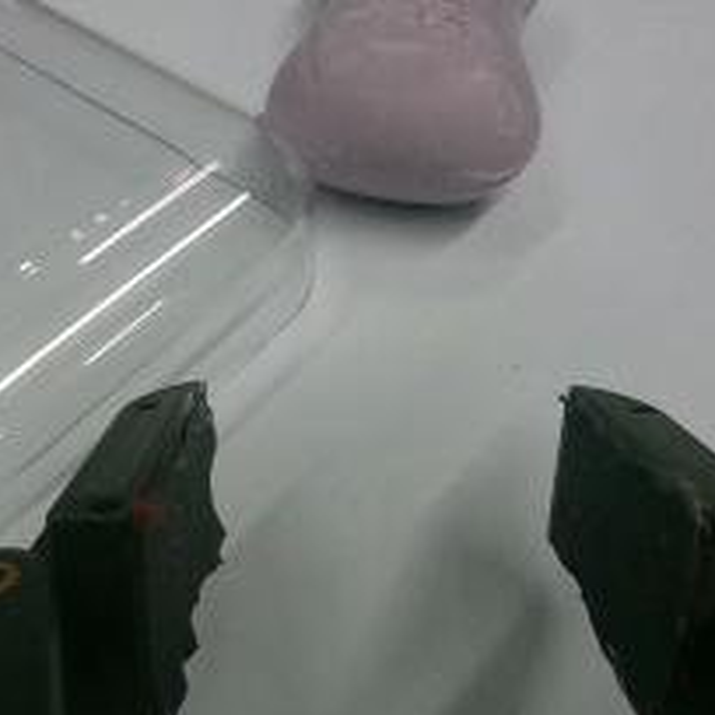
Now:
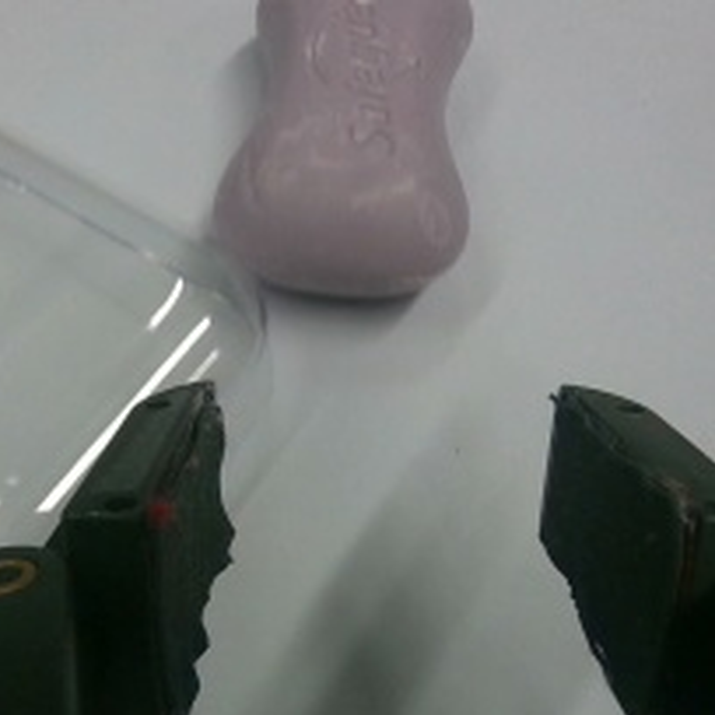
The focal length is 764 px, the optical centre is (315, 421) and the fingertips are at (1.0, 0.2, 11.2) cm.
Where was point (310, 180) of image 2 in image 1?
[374, 60]
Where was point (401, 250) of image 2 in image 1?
[467, 144]
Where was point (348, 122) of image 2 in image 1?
[418, 9]
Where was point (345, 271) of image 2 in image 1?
[404, 165]
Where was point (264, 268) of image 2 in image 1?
[317, 156]
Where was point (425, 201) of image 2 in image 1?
[497, 88]
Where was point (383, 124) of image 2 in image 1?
[455, 13]
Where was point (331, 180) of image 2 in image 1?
[397, 61]
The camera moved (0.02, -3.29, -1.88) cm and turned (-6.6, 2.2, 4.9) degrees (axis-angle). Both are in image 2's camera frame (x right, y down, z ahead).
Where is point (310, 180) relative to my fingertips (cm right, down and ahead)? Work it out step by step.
In image 1: (374, 60)
Lens distortion: small
Without the rotation = (374, 60) rotated by (6.6, -2.2, -4.9) degrees = (311, -56)
Parallax in y = -56 - 180 = -236 px
Pixels from centre = -56 - 421 = -477 px
Depth = (focal length * move down - pixels from centre * move ahead) / parallax = (764 * (-3.29) - (-477) * (-1.88)) / (-236) = (-2513.56 - 896.76) / (-236) = -3410.32 / (-236) = 14.5 cm
Right of the camera = (x - centre x) * depth / focal length = (310 - 315) * 14.5 / 764 = -0.1 cm
Down from the camera = (y - centre y) * depth / focal length = (180 - 421) * 14.5 / 764 = -4.6 cm
From the fingertips = (right, down, depth) - fingertips = (-0.1, -4.6, 14.5) - (1.0, 0.2, 11.2) = (-1.1, -4.8, 3.3) cm
Would the fingertips close on that exact spot? no
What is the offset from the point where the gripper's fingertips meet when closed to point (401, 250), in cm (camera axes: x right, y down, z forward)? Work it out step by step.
In image 1: (467, 144)
Lens distortion: small
Without the rotation = (467, 144) rotated by (6.6, -2.2, -4.9) degrees = (415, 30)
Parallax in y = 30 - 250 = -220 px
Pixels from centre = 30 - 421 = -391 px
Depth = (focal length * move down - pixels from centre * move ahead) / parallax = (764 * (-3.29) - (-391) * (-1.88)) / (-220) = (-2513.56 - 735.08) / (-220) = -3248.64 / (-220) = 14.8 cm
Right of the camera = (x - centre x) * depth / focal length = (401 - 315) * 14.8 / 764 = 1.7 cm
Down from the camera = (y - centre y) * depth / focal length = (250 - 421) * 14.8 / 764 = -3.3 cm
From the fingertips = (right, down, depth) - fingertips = (1.7, -3.3, 14.8) - (1.0, 0.2, 11.2) = (0.7, -3.5, 3.6) cm
Would the fingertips close on that exact spot? no
